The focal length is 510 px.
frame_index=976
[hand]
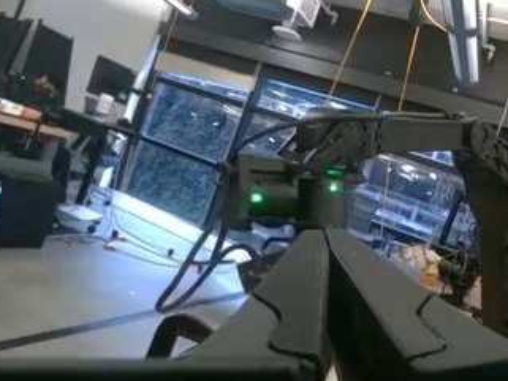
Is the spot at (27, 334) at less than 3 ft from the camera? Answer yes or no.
no
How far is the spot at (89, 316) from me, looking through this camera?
9.6 ft
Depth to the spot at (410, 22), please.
15.5 ft
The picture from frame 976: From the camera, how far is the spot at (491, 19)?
13.4 ft
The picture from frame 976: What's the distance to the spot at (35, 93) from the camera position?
11.8 ft
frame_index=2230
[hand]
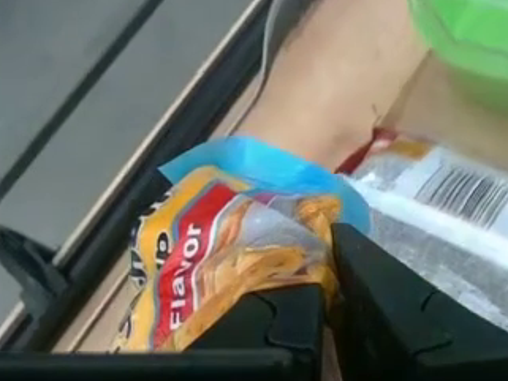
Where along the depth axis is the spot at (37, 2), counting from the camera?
7.5 ft
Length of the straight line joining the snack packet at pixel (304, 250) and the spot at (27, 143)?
6.4 ft
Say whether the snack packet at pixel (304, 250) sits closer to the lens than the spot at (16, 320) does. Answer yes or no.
yes
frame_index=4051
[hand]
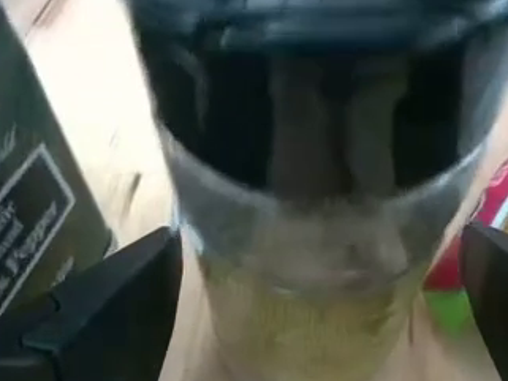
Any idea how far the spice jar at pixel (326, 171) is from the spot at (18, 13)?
0.7 ft
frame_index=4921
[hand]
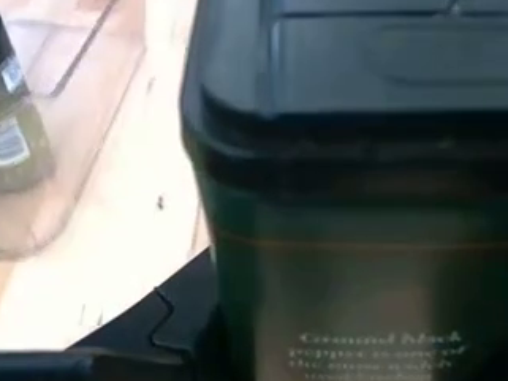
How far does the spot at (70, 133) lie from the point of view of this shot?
1.2 ft
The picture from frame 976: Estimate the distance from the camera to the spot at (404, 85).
15.4 ft
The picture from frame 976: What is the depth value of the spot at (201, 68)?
17.9 ft
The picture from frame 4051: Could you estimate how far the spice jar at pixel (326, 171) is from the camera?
0.2 ft
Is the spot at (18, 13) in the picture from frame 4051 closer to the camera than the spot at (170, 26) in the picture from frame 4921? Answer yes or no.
yes
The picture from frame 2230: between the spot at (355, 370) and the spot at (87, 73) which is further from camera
the spot at (87, 73)
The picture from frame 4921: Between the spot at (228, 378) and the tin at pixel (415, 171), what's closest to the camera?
the tin at pixel (415, 171)
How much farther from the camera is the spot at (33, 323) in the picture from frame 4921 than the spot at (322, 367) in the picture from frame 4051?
0.6 ft
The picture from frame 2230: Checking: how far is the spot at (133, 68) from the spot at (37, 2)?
2.8 ft
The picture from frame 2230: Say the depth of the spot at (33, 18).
7.3 ft
